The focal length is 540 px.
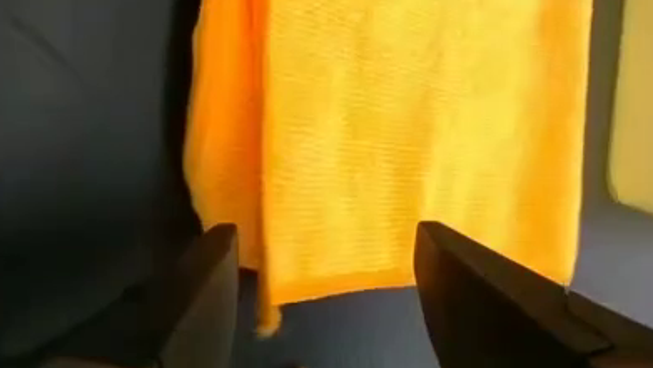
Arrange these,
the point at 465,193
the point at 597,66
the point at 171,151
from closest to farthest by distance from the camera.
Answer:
the point at 171,151, the point at 465,193, the point at 597,66

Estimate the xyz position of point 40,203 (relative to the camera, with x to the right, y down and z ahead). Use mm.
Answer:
(-64, 4, 115)

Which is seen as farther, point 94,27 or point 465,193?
point 465,193

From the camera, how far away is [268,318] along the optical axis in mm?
151

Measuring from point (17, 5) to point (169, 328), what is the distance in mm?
85

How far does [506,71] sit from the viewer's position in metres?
0.217

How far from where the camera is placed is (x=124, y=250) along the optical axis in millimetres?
130

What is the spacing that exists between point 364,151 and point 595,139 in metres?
0.185

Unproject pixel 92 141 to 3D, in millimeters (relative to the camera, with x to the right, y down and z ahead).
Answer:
(-55, -10, 122)

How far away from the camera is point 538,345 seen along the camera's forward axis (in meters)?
0.069

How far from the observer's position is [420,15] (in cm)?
18.0

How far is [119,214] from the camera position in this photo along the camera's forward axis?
0.420 feet

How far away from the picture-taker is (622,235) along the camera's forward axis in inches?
13.05

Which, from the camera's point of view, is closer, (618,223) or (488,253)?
(488,253)

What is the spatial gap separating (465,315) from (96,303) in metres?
0.086

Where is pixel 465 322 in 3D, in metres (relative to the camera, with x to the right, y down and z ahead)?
(0.021, 0.021, 0.087)

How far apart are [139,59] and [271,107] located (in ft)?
0.116

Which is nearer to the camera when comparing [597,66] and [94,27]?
[94,27]

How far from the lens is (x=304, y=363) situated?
0.572ft

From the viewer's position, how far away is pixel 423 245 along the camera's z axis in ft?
0.342

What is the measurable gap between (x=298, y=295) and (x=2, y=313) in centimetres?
7.4

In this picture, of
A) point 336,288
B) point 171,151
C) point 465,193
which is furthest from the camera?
point 465,193

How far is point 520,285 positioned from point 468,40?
13.9 cm
